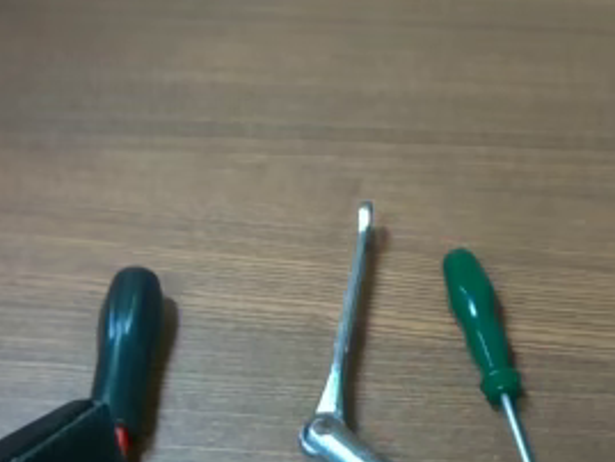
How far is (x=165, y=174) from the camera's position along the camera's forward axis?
0.41m

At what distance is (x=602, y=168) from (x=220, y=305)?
20.5 cm

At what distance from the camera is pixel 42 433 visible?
0.09 meters

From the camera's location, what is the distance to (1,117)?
45.9cm

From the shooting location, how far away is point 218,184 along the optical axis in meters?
0.39

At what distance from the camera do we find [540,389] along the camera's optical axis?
28.0 centimetres

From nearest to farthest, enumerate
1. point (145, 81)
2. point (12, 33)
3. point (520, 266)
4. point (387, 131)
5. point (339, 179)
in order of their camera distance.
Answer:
point (520, 266)
point (339, 179)
point (387, 131)
point (145, 81)
point (12, 33)

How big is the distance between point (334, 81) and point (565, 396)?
0.837 ft

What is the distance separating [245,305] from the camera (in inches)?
13.04

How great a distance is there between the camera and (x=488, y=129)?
16.14 inches

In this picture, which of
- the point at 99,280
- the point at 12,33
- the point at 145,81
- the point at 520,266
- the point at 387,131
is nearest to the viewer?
the point at 520,266

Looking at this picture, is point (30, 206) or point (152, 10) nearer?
point (30, 206)

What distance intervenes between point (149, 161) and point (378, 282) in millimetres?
151

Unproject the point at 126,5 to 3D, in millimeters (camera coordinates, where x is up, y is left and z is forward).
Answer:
(161, 125, 557)

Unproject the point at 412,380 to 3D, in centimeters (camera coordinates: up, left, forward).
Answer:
(-5.8, -4.1, 29.1)

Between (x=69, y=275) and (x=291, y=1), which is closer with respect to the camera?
(x=69, y=275)

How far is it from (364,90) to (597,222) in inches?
6.74

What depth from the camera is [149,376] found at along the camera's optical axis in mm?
301

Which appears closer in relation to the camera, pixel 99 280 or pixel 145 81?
pixel 99 280

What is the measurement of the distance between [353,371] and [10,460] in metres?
0.22

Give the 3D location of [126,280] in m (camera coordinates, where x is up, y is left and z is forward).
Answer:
(-0.019, 0.069, 0.319)

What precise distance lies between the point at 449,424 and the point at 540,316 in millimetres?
65

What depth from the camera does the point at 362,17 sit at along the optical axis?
1.709 feet
